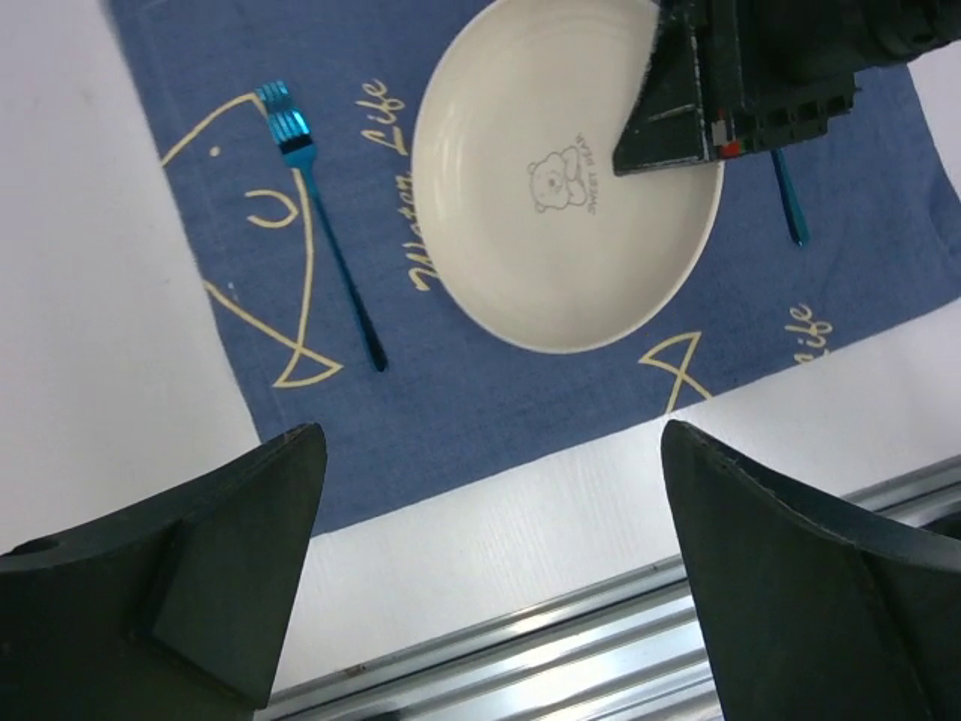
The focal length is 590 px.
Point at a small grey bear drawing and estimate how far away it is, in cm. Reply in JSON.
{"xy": [551, 184], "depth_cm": 36.0}
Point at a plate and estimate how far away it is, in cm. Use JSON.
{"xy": [497, 256], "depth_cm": 37.9}
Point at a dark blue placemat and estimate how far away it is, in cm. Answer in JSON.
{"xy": [497, 413], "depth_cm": 41.7}
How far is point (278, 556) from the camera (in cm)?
11.8
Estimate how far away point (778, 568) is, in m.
0.089
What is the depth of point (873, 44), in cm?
19.5
